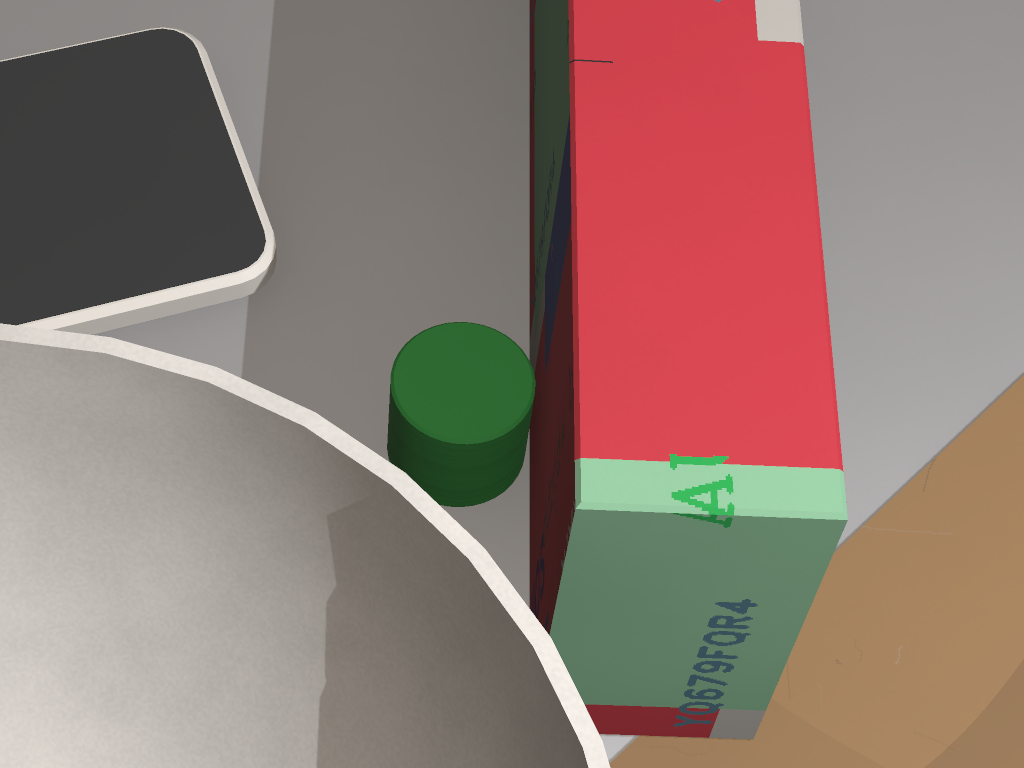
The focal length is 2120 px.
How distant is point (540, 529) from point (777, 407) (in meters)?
0.068

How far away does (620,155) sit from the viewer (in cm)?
34.8

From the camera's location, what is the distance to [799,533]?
31.9 centimetres

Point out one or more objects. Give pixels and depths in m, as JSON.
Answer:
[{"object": "cylinder", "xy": [460, 412], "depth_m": 0.390}]

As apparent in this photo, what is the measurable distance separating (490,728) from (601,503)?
3.9 cm

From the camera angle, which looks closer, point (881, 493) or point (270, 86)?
point (881, 493)

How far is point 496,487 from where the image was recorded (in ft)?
1.329

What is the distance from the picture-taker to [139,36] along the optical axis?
1.491 ft

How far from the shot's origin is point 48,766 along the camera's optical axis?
36.2 cm

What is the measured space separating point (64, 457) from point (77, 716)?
0.160 feet

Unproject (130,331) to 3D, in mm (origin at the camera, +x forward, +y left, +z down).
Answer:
(424, 76, -10)

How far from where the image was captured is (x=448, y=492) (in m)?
0.402

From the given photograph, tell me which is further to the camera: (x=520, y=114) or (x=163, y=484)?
(x=520, y=114)

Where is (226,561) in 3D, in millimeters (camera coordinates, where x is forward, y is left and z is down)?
(347, 47, 29)

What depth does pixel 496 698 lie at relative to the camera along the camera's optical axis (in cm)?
31.9

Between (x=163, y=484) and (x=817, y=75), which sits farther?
(x=817, y=75)

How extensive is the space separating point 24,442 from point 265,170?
0.404 feet

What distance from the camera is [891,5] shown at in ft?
1.599
